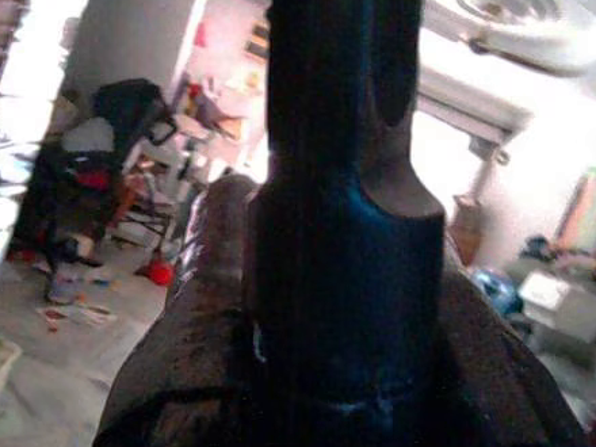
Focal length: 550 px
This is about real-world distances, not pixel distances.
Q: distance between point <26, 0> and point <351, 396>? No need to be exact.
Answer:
43 cm.
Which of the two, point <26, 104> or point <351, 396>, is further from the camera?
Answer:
Point <26, 104>.
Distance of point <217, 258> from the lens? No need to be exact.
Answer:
8 cm.
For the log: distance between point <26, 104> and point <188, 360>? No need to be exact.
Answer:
49 cm.
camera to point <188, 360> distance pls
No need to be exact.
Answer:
6 cm.
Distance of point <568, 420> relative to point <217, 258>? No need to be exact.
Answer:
5 cm.
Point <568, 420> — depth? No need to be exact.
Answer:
6 cm.
